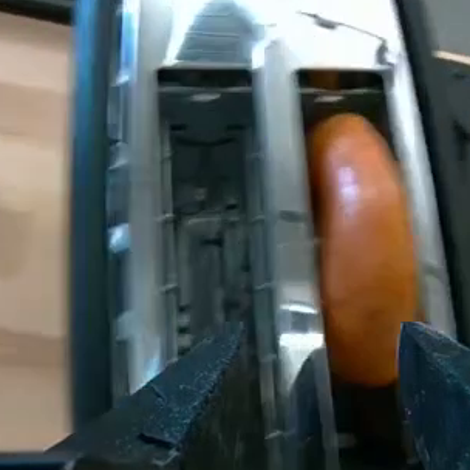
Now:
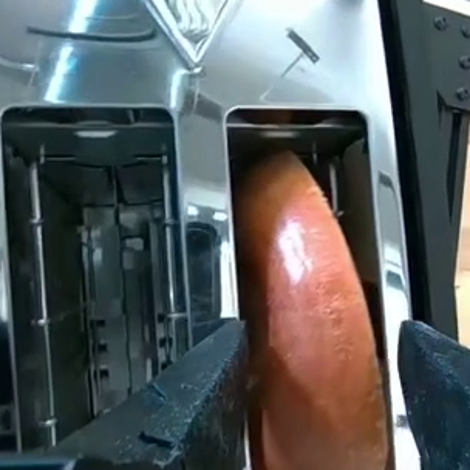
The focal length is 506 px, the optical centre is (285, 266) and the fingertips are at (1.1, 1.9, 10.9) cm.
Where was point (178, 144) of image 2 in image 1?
[259, 104]
